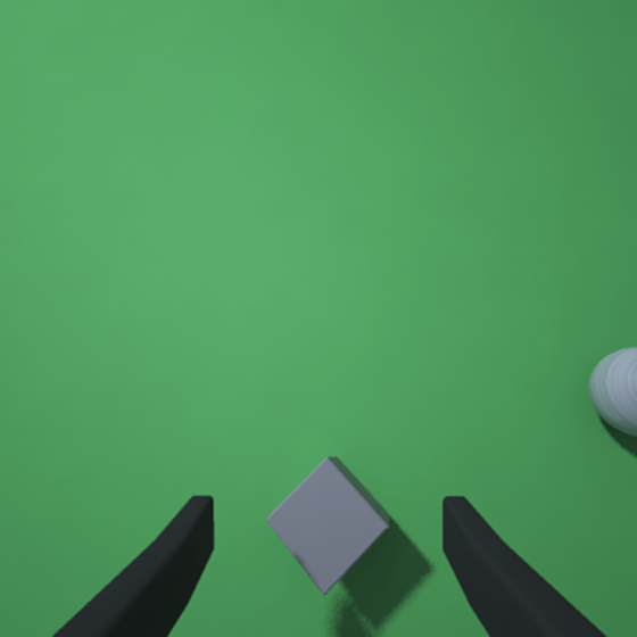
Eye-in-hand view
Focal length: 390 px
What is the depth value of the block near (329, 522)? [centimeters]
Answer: That's 16 centimeters.
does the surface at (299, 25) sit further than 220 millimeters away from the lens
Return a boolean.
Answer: true
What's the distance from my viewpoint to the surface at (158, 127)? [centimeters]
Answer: I'd say 31 centimeters.
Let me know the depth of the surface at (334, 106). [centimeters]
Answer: Maybe 28 centimeters.
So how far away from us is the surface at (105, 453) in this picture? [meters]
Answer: It's 0.23 meters away.
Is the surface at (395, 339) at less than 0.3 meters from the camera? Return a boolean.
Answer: true
